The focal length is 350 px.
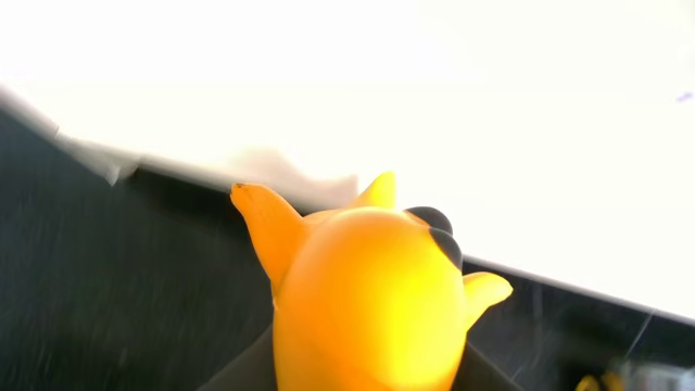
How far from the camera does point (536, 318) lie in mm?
285

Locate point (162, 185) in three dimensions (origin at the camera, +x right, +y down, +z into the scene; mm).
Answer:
(-161, -10, 318)

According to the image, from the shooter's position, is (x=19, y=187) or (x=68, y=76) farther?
(x=19, y=187)

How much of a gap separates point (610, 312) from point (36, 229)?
488mm

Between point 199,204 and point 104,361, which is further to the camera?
point 199,204

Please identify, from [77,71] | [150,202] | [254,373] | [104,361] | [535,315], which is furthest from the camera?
[150,202]

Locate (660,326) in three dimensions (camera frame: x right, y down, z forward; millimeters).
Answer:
(263, 107, 286)

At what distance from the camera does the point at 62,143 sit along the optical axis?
0.332 m

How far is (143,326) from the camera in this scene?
270mm

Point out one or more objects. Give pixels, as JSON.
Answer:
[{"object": "yellow plush toy", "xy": [365, 304]}]

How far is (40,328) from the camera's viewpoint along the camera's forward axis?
266 mm

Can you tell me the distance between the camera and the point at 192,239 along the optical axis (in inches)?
11.77

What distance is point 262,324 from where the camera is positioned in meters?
0.275

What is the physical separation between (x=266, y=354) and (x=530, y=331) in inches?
11.10

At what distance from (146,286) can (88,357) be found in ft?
0.201

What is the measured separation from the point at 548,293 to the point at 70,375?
37.7 centimetres

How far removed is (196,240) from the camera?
29.9 cm

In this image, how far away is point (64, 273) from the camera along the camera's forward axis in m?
0.283
